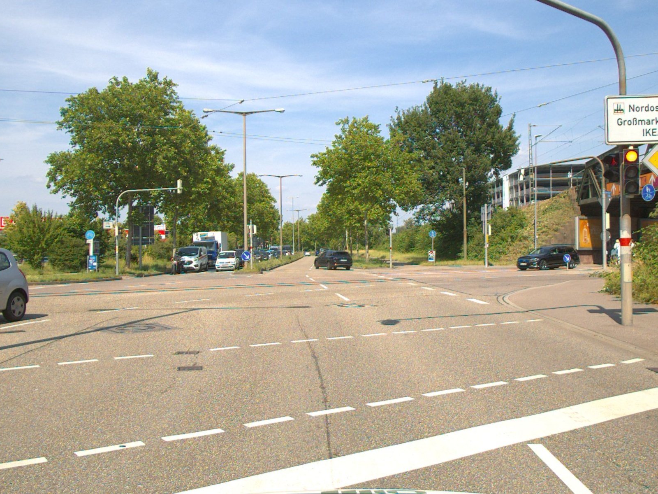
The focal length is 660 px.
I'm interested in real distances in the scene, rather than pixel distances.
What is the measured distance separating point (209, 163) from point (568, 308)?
38.8 m

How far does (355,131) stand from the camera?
60.0 m

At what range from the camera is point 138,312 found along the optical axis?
1534 centimetres

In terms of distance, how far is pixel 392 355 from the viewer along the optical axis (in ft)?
29.9

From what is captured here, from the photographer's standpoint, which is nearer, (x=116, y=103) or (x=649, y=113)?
(x=649, y=113)

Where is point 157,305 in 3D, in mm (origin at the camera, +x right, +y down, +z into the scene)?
(-4406, 1437, 17131)

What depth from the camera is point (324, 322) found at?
1316 centimetres

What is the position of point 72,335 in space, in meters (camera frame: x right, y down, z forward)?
(-4.37, 1.43, 11.39)

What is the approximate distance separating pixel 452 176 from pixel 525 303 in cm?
4732

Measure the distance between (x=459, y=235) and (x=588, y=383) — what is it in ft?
201

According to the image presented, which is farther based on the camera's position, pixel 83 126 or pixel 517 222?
pixel 517 222

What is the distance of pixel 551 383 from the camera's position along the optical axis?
286 inches

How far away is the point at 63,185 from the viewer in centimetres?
4441

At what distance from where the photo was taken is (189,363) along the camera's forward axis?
8.63 m

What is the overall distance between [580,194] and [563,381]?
186ft

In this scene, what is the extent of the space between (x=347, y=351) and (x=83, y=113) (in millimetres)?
40235

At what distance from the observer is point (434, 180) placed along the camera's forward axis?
63.6 meters

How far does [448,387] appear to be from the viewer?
716cm

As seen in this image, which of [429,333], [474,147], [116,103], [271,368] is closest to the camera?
[271,368]

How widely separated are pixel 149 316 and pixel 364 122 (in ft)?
159

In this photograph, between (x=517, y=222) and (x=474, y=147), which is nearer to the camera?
(x=517, y=222)

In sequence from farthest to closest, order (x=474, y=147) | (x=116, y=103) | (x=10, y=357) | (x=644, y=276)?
1. (x=474, y=147)
2. (x=116, y=103)
3. (x=644, y=276)
4. (x=10, y=357)

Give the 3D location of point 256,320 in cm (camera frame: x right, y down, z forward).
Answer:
(-146, 141, 1348)
